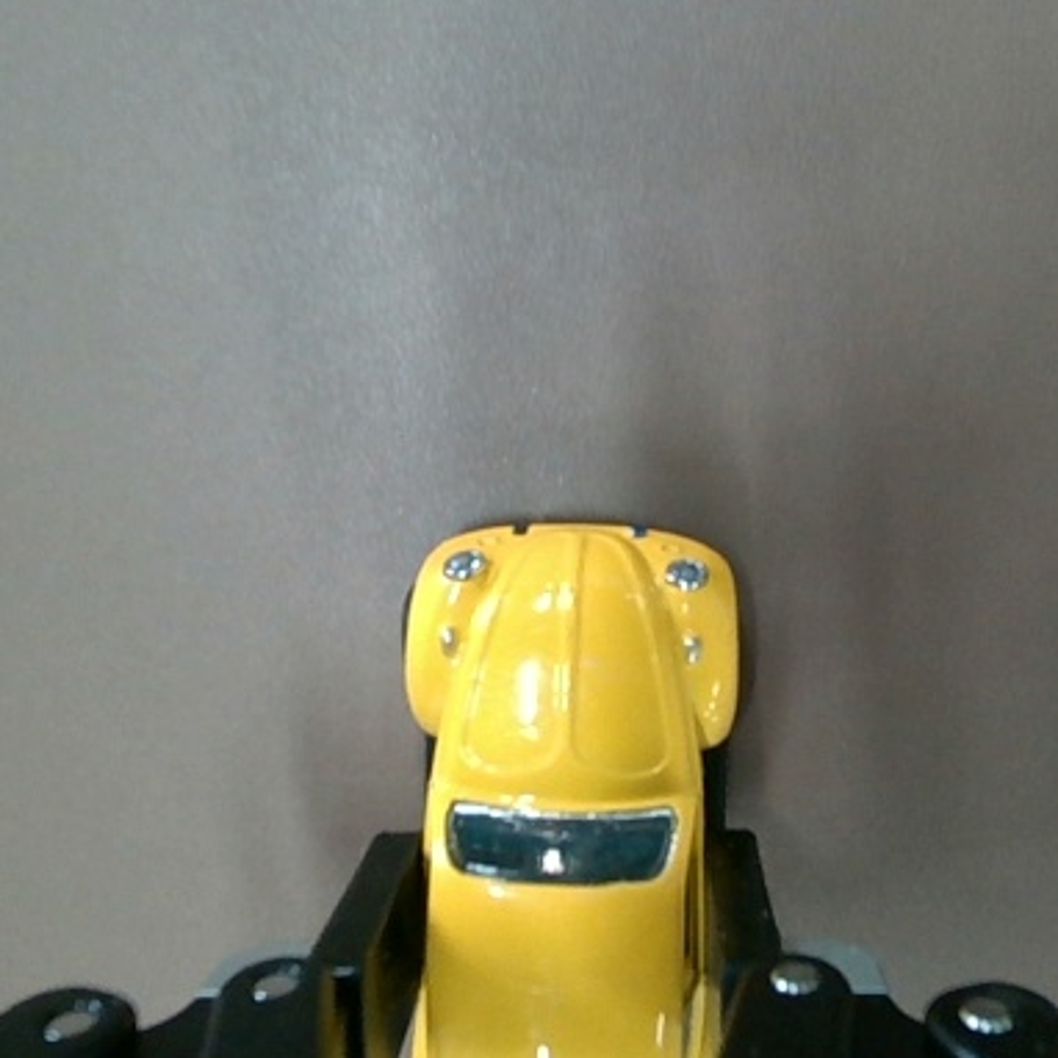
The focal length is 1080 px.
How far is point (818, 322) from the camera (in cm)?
15.8
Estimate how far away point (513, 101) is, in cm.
15.5
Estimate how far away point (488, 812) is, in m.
0.135
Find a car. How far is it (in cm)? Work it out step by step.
Pixel: (566, 835)
Edges: (425, 829), (704, 829)
Size in pixels = 704 - 425 = 279 px
True size ≈ 3.6 cm
Distance = focal length × true size / size in pixels = 1080 × 3.6 / 279 = 13.9 cm
